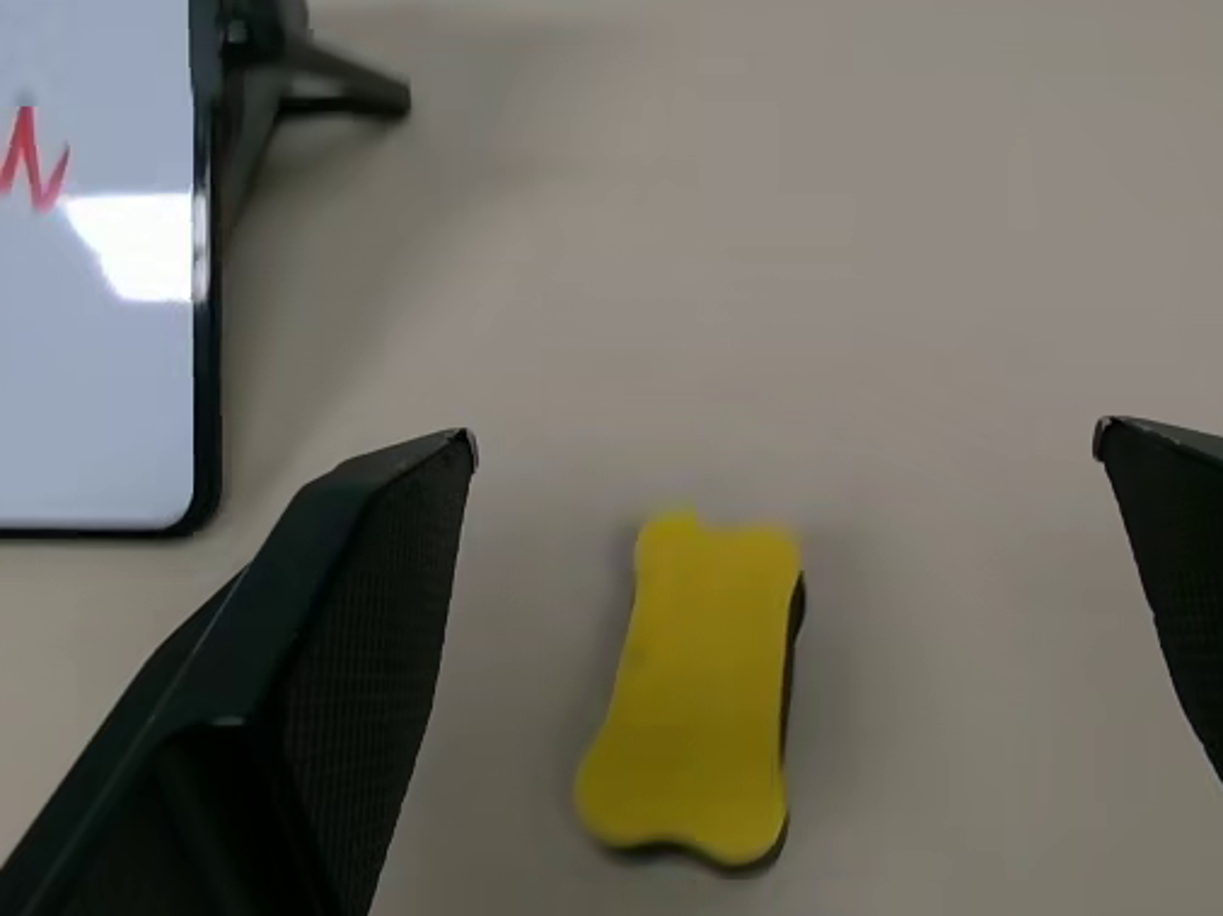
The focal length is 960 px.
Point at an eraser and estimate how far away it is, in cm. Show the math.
Location: (704, 690)
Edges: (672, 852), (728, 526)
Size in the image = √((728 − 672)² + (852 − 526)²) = 331 px
Real size ≈ 6.3 cm
Depth = focal length × real size / size in the image = 960 × 6.3 / 331 = 18.3 cm
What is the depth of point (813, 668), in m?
0.201
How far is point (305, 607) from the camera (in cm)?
6.5
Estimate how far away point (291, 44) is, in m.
0.246
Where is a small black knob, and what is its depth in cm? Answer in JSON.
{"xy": [286, 54], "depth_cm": 24.4}
